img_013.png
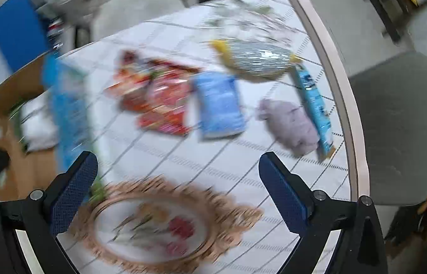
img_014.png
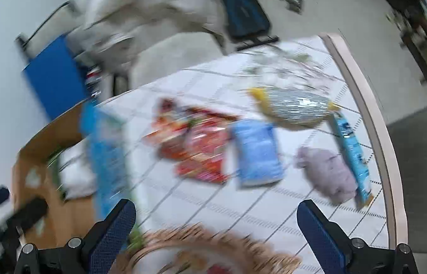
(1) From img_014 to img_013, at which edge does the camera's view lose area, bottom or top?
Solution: top
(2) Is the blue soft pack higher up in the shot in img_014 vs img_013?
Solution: no
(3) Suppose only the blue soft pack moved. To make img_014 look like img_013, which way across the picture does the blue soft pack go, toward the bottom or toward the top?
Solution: toward the top
